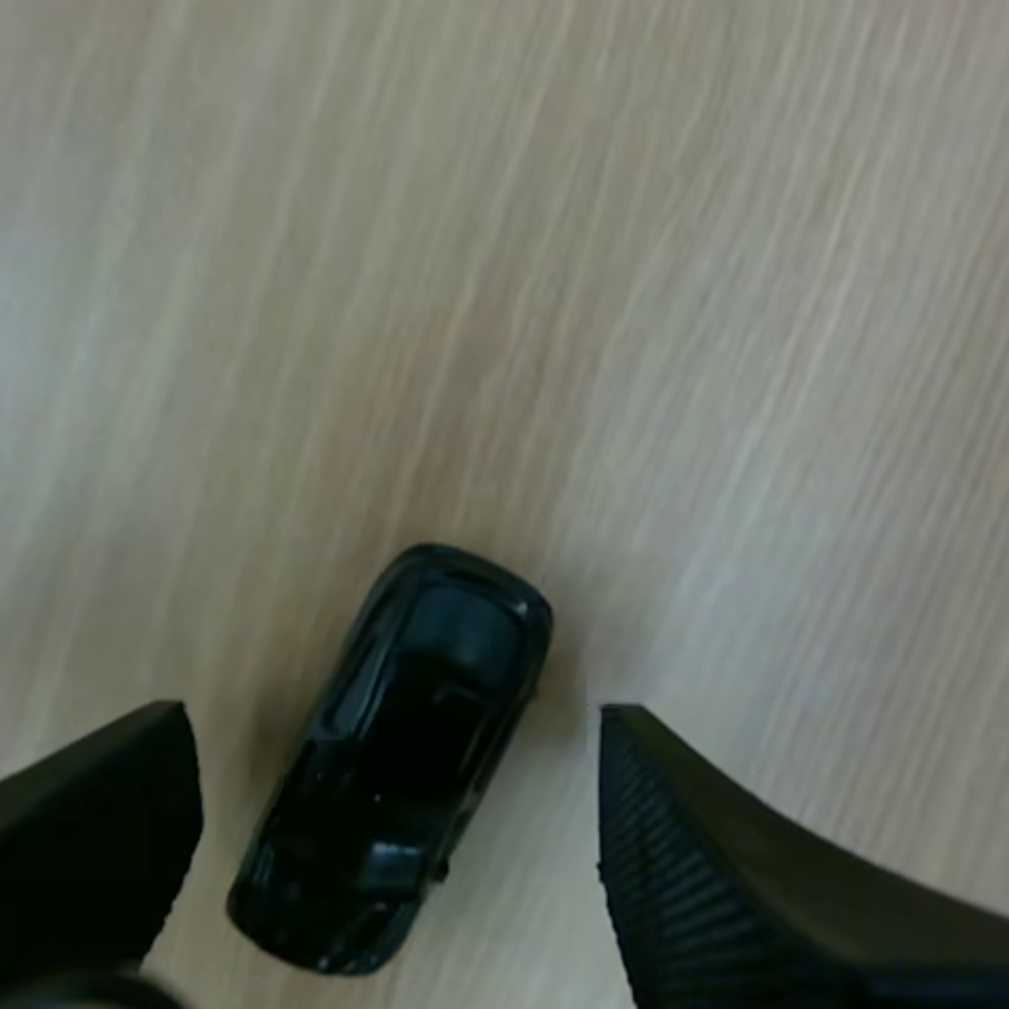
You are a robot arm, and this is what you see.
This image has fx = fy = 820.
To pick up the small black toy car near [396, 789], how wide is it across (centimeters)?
2.7cm
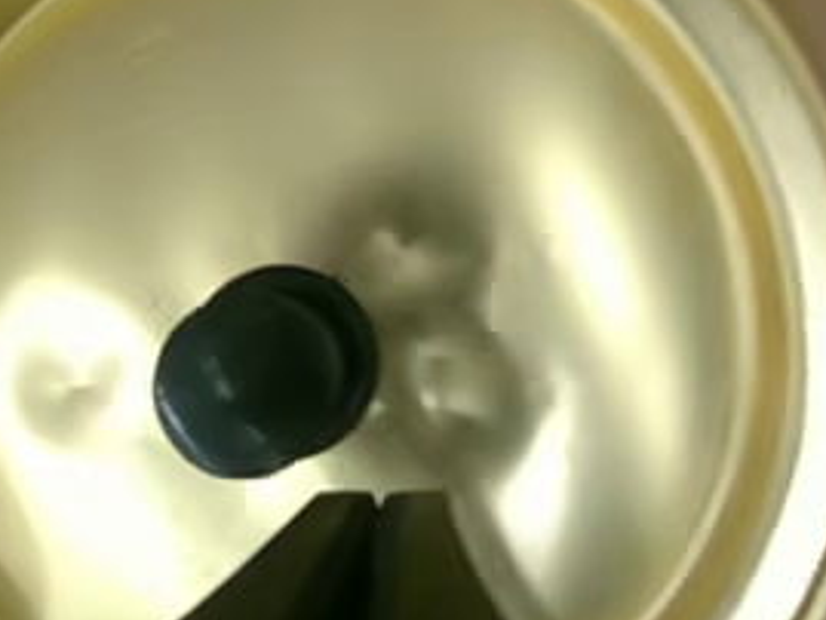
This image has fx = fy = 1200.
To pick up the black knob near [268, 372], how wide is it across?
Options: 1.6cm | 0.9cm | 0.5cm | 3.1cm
3.1cm
